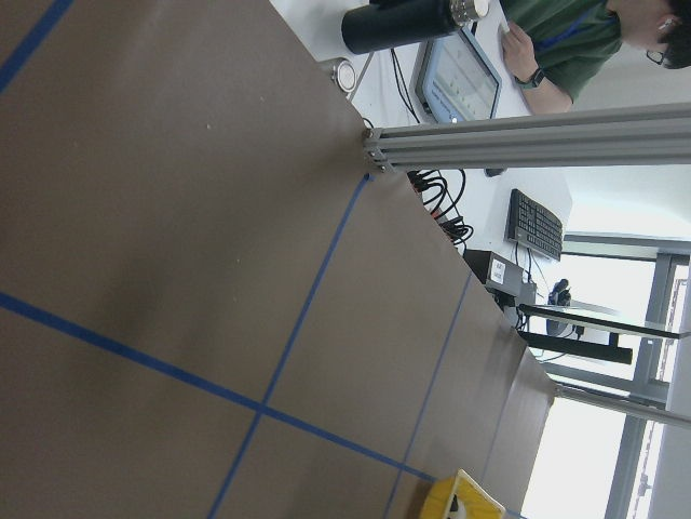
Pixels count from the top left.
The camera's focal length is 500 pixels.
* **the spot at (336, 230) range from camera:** 66.8 centimetres
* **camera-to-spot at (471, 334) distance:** 102.9 centimetres
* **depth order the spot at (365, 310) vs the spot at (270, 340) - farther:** The spot at (365, 310)
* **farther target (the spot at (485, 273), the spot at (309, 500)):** The spot at (485, 273)
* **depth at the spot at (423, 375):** 89.6 centimetres
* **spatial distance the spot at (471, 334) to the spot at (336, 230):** 49.0 centimetres
